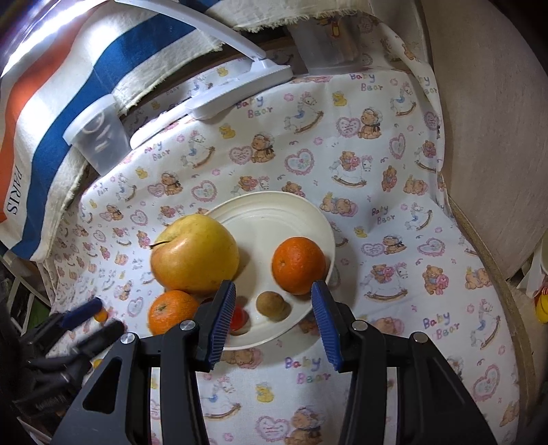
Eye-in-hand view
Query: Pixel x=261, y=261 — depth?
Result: 225mm.
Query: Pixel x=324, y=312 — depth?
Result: 88mm.
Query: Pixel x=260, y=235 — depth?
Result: 248mm.
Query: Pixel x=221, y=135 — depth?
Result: 217mm.
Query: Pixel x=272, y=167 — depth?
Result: 253mm.
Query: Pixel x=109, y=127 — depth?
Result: 210mm.
